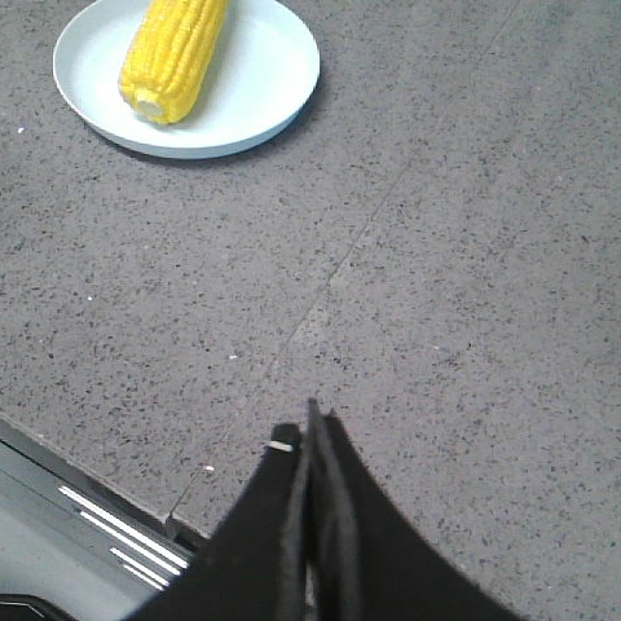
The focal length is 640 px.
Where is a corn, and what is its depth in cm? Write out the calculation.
Position in the image: (175, 42)
Opposite edges: (133, 39), (207, 66)
Span in the image = √((207 - 133)² + (66 - 39)²) = 79 px
True span ≈ 5.0 cm
Depth = focal length × true span / span in the image = 640 × 5.0 / 79 = 40.5 cm
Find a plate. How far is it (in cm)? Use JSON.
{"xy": [264, 70], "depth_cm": 47.3}
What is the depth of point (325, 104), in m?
0.462
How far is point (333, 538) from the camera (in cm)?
7.7
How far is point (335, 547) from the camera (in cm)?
7.5
